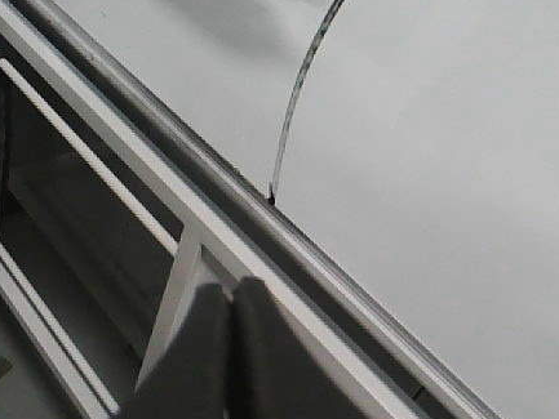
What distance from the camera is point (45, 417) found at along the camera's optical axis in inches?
44.11

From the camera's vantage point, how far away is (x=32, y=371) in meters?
1.17

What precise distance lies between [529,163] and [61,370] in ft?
2.01

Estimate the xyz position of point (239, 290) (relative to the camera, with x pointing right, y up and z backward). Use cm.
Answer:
(-0.7, -1.4, -10.9)

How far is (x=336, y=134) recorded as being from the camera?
0.34 meters

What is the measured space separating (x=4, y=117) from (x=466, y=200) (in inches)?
20.80

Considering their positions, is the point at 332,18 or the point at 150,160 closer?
the point at 332,18

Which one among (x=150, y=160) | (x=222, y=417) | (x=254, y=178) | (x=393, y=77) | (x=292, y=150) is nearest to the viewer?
(x=222, y=417)

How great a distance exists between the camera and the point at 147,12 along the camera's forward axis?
418 millimetres

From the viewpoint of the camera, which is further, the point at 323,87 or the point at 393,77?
the point at 323,87

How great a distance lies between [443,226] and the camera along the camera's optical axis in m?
0.32

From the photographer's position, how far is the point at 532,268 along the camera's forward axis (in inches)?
11.59

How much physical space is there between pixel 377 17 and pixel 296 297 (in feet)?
0.64

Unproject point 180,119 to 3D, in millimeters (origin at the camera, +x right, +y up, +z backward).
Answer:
(-70, 63, -437)

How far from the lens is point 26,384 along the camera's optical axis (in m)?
1.15

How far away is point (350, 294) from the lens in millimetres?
374

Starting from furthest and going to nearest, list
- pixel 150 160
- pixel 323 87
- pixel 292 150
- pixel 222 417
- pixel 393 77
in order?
pixel 150 160
pixel 292 150
pixel 323 87
pixel 393 77
pixel 222 417

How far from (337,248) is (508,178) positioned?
0.374ft

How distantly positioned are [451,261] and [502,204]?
0.04 m

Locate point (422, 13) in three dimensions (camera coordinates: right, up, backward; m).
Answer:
(0.065, 0.089, -0.286)

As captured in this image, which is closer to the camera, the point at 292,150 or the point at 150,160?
the point at 292,150

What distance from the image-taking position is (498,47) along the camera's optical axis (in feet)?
0.88

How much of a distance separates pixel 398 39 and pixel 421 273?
0.12 metres
